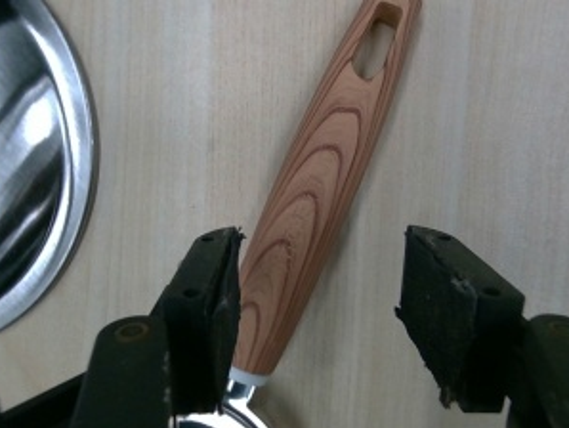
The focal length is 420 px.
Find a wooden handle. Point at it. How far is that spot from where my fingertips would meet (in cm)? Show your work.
Where the fingertips would meet: pixel (323, 256), depth ≈ 11.4 cm
Wooden handle: pixel (319, 174), depth ≈ 12.7 cm
Forward = object depth − fingertip depth = 12.7 − 11.4 = 1.3 cm
Right of the fingertips ≈ 0.0 cm
Down from the fingertips ≈ -2.4 cm
Total distance = √(forward² + right² + down²) = √(1.3² + 0.0² + (-2.4)²) = 2.7 cm
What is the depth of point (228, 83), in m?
0.139
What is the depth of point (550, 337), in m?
0.064
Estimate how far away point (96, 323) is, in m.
0.149
